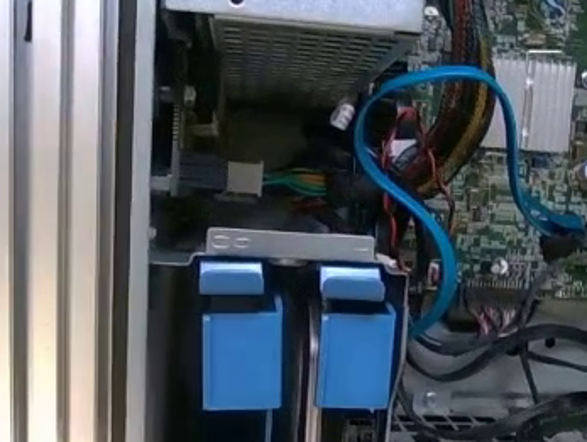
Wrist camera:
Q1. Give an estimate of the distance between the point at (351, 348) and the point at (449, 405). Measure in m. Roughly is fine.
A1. 0.18 m

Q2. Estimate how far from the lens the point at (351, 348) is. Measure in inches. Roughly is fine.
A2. 7 in

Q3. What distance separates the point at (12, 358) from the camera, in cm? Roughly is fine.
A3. 31 cm

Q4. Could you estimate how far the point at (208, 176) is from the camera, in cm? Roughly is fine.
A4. 19 cm

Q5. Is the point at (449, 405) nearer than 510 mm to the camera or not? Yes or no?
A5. Yes

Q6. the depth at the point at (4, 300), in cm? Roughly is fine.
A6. 31 cm

